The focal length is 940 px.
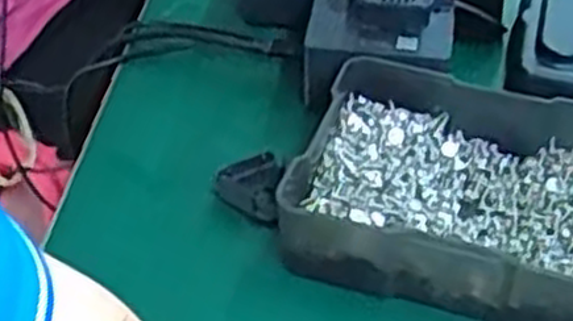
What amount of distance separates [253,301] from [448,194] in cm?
11.0

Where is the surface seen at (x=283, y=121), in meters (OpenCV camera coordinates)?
(-0.001, -0.021, 0.519)

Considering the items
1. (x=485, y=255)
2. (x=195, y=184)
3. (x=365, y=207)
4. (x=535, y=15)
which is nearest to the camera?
(x=485, y=255)

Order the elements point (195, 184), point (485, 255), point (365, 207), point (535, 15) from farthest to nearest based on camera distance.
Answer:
point (535, 15), point (195, 184), point (365, 207), point (485, 255)

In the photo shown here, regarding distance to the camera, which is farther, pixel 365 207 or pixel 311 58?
pixel 311 58

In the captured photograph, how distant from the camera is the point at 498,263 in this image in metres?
0.385

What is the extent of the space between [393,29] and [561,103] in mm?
100

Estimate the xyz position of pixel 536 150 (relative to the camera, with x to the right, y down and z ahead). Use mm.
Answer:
(127, -5, 472)

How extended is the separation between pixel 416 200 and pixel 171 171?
0.131m

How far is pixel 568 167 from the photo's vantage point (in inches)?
18.30

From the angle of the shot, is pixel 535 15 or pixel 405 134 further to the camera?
pixel 535 15

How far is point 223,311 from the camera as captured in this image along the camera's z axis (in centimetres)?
43.7

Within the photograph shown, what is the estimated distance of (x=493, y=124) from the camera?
0.473 metres

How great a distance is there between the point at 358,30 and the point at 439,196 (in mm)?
106

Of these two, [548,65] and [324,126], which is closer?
[324,126]

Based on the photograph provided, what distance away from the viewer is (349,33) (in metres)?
0.504

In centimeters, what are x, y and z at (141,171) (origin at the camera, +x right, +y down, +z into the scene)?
(-7.6, 0.6, 49.5)

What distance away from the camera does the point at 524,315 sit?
1.315ft

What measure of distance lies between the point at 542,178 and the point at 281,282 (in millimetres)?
141

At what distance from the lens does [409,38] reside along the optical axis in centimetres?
49.8

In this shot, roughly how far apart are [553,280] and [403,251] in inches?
2.50

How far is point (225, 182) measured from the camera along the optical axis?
18.20 inches

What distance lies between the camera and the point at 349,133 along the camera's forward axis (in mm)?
467
